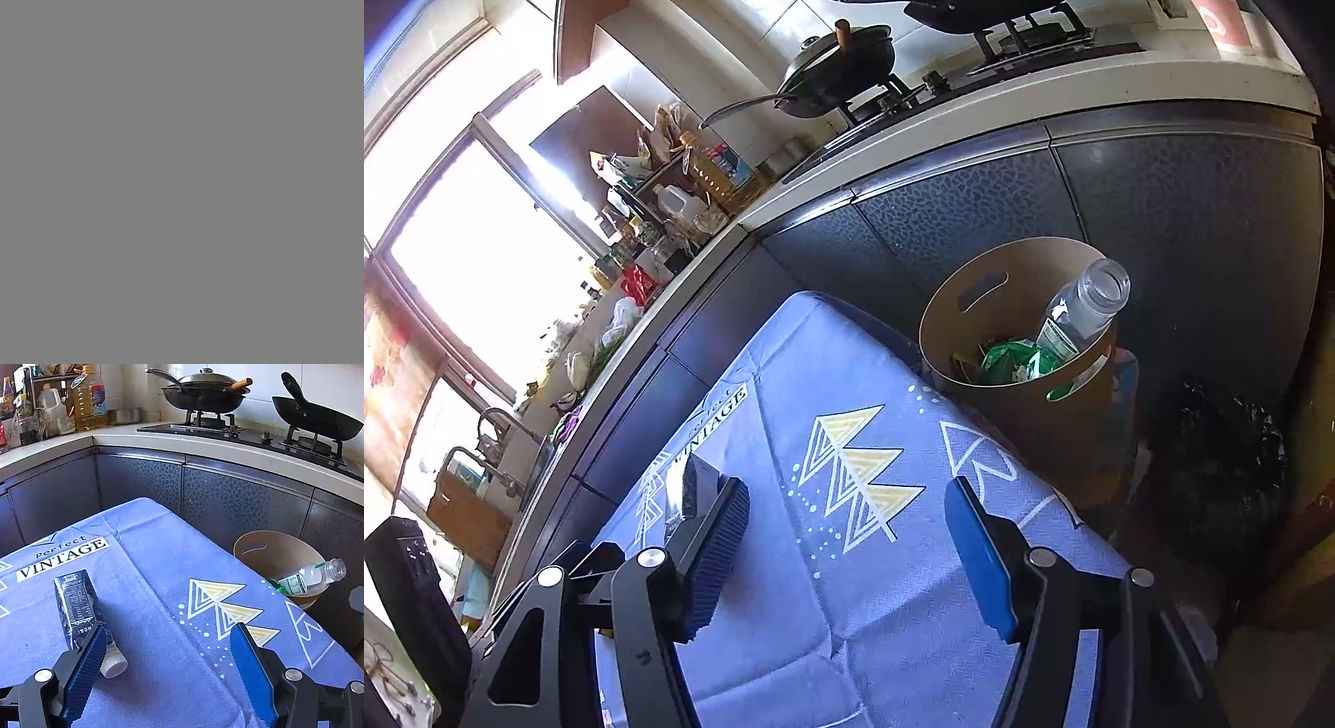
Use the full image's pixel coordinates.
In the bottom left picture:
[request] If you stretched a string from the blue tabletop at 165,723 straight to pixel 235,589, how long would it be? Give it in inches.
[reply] It comes to 7.9in.
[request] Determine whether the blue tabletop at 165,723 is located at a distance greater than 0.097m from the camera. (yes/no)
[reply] Yes
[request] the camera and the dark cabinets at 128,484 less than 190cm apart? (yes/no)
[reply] Yes
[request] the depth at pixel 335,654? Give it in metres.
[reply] That's 0.238m.
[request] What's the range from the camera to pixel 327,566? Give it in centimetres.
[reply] Close to 37.7cm.
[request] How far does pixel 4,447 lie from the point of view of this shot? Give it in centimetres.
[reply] Estimated at 79.1cm.
